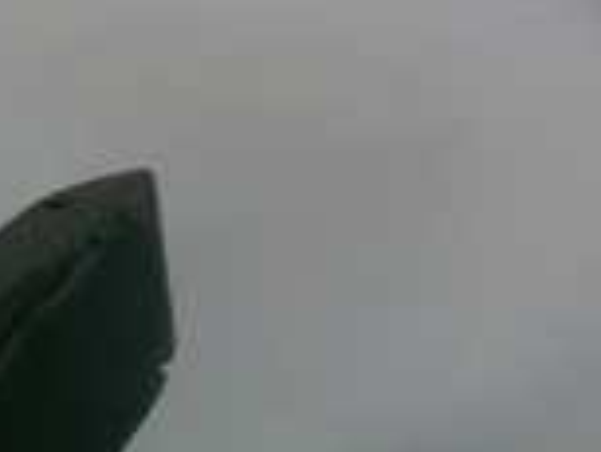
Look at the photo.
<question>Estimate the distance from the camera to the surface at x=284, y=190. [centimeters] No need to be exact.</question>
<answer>19</answer>
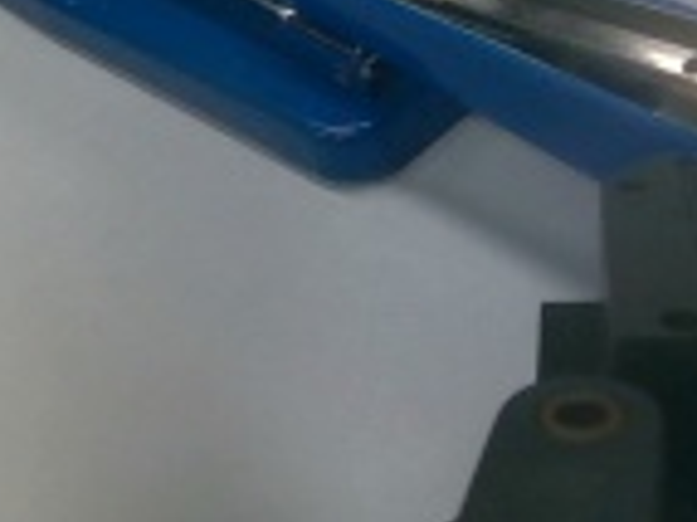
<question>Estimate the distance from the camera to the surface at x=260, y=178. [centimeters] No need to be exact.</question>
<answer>19</answer>
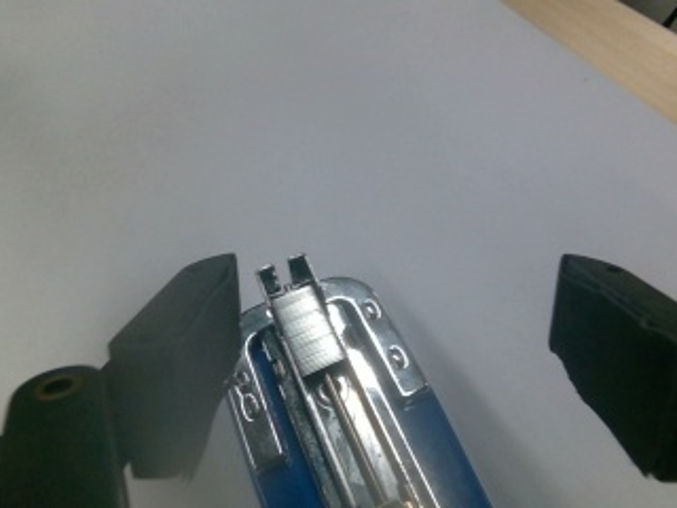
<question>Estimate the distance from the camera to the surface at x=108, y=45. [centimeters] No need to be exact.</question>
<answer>27</answer>
